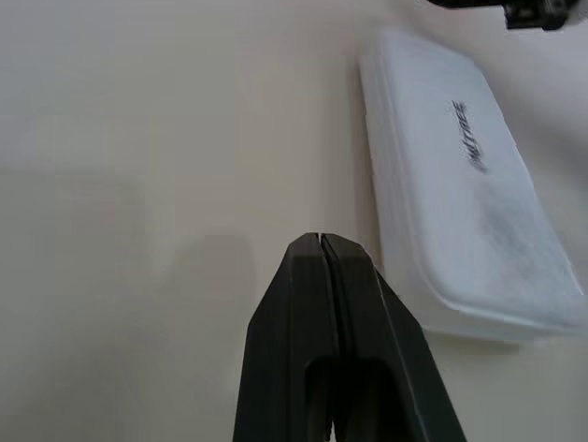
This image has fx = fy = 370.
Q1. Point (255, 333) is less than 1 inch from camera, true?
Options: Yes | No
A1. No

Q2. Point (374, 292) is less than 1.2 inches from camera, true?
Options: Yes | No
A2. No

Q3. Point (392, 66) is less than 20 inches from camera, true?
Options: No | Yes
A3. Yes

